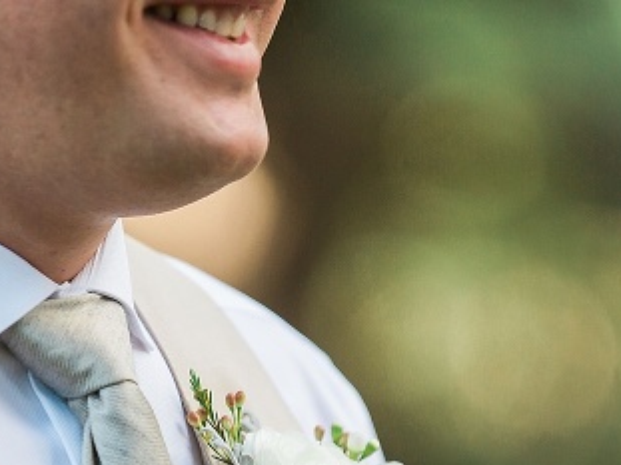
The tie knot at (74, 344) — how wide is it in reality? 1.9 inches
